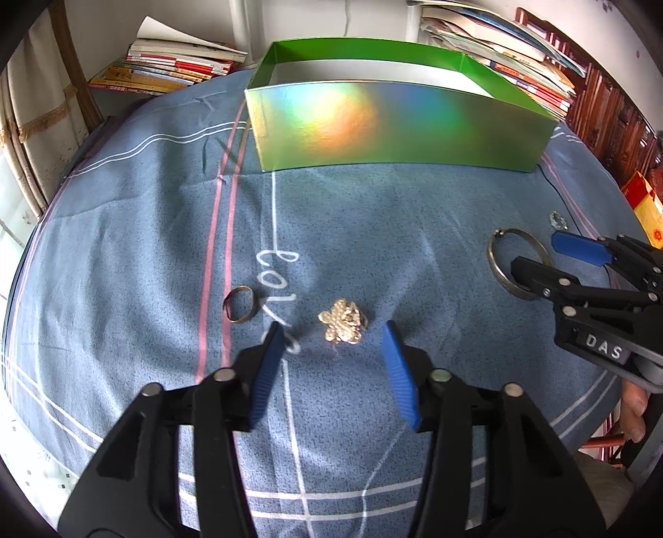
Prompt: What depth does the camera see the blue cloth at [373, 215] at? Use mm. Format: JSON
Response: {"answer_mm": 166}

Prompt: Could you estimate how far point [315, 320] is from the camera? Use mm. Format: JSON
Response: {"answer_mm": 131}

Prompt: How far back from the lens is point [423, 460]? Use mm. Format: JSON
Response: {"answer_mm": 91}

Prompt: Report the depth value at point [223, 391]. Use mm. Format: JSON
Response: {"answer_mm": 66}

